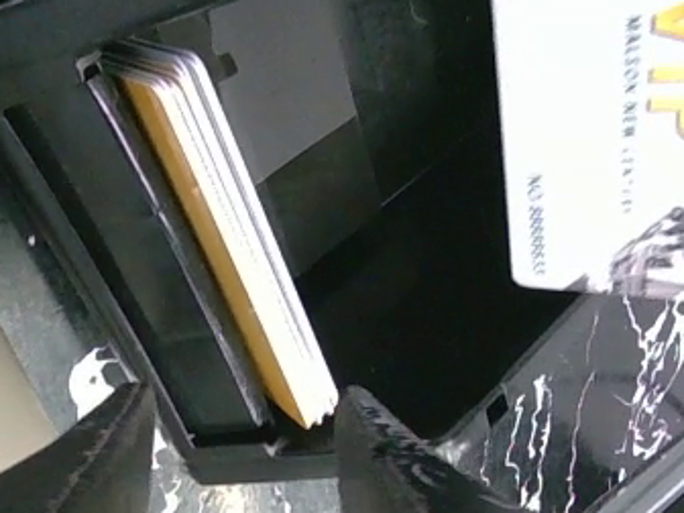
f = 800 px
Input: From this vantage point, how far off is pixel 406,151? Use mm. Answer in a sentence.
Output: From where the picture was taken, pixel 406,151 is about 254 mm away.
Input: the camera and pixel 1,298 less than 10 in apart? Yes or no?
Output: yes
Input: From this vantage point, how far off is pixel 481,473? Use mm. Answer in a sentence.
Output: Pixel 481,473 lies at roughly 343 mm from the camera.
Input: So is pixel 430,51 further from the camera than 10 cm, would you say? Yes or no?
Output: yes
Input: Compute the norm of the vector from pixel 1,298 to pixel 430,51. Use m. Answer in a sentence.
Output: Pixel 1,298 and pixel 430,51 are 0.148 m apart.
